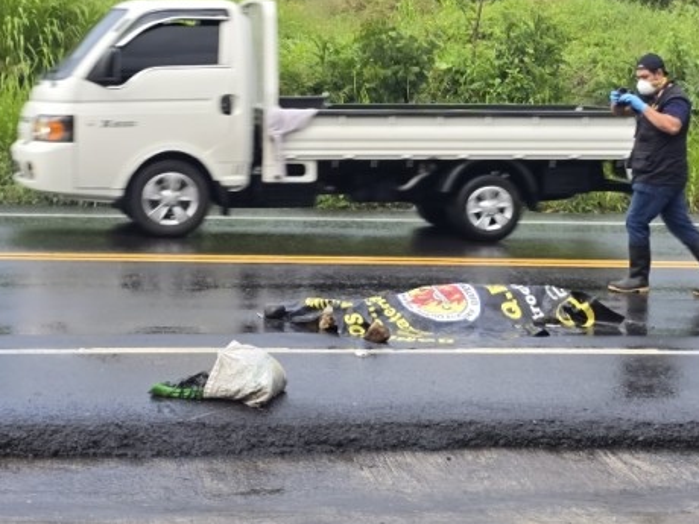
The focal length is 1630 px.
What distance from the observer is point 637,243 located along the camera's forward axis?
11.6m

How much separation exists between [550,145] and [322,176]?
2052mm

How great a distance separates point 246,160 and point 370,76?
7799mm

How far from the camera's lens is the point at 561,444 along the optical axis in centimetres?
790

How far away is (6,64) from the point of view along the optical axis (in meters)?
22.6

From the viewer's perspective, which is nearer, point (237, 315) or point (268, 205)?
point (237, 315)

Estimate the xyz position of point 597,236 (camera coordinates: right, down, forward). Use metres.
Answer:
(2.38, -0.25, 15.54)

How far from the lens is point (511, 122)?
1441 cm

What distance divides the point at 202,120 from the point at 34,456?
6913mm

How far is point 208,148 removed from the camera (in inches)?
556

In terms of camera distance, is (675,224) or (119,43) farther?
(119,43)

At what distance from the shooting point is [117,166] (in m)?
14.1

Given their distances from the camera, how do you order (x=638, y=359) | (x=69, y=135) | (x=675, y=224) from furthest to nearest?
1. (x=69, y=135)
2. (x=675, y=224)
3. (x=638, y=359)

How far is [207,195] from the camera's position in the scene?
1424 centimetres

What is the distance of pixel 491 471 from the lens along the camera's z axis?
754 cm

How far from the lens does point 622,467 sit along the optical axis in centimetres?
768

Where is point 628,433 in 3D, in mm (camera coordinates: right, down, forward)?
(1372, 843, 8040)

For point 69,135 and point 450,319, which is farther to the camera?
point 69,135

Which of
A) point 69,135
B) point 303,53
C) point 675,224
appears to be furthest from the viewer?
point 303,53

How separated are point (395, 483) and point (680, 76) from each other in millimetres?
17513

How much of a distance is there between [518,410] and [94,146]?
22.1ft

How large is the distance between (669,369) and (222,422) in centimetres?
291

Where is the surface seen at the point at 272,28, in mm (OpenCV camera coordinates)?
(-675, -2056, 14217)
